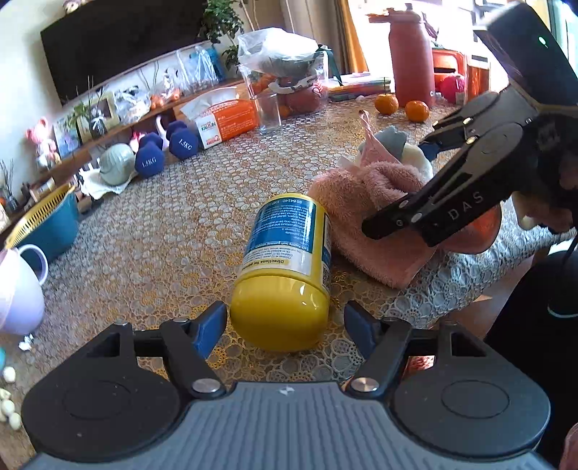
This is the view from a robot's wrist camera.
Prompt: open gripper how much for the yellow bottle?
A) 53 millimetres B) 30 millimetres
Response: A

